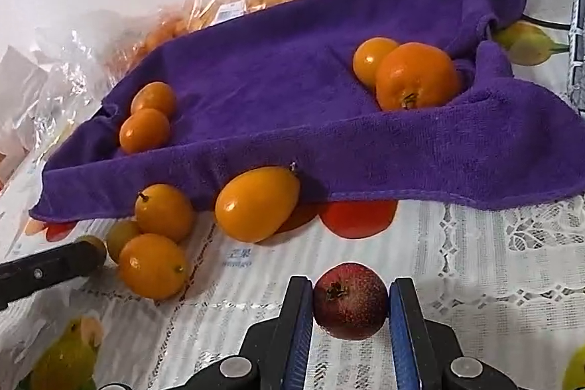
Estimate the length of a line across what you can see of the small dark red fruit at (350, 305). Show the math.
True span: about 2.3 cm
Endpoints: (350, 262), (350, 340)
Apparent span = 340 - 262 = 78 px
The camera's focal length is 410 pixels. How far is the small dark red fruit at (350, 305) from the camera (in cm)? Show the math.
Depth = focal length * true span / apparent span = 410 * 2.3 / 78 = 12.1 cm
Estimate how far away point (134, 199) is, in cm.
23.2
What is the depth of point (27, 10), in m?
0.571
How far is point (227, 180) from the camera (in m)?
0.203
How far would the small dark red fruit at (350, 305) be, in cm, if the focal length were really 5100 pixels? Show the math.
Depth = focal length * true span / apparent span = 5100 * 2.3 / 78 = 150.4 cm
